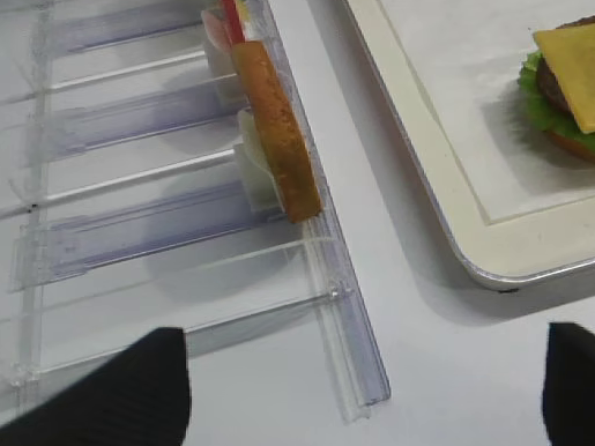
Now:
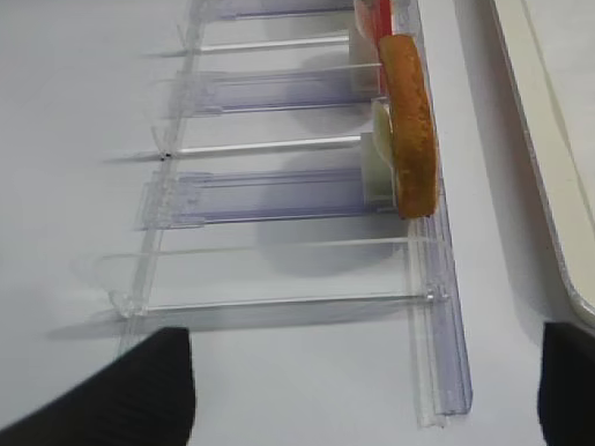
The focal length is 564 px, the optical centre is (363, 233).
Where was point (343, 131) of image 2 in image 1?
[219, 146]
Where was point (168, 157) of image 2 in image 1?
[34, 208]
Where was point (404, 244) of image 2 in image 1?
[301, 247]
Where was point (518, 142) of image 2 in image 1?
[392, 127]
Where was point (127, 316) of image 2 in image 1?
[19, 384]
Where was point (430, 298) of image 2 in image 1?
[335, 295]
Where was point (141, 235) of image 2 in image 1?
[19, 295]
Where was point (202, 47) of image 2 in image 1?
[53, 86]
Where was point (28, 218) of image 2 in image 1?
out of view
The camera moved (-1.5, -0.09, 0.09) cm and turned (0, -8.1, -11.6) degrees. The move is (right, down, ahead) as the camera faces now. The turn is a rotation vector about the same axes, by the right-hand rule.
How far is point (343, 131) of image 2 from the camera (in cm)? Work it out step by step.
In image 1: (219, 146)
Lens distortion: small
With the camera's turn undone = (219, 146) rotated by (0, 8.1, 11.6) degrees = (321, 129)
Parallax in x = 321 - 343 = -22 px
Pixels from centre = 321 - 363 = -42 px
Depth = (focal length * move right - pixels from centre * move ahead) / parallax = (564 * (-1.5) - (-42) * 0.09) / (-22) = (-846 - (-3.78)) / (-22) = -842.22 / (-22) = 38.3 cm
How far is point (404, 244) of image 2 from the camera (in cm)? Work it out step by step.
In image 1: (301, 247)
Lens distortion: small
With the camera's turn undone = (301, 247) rotated by (0, 8.1, 11.6) degrees = (379, 242)
Parallax in x = 379 - 404 = -25 px
Pixels from centre = 379 - 363 = 16 px
Depth = (focal length * move right - pixels from centre * move ahead) / parallax = (564 * (-1.5) - 16 * 0.09) / (-25) = (-846 - 1.44) / (-25) = -847.44 / (-25) = 33.9 cm
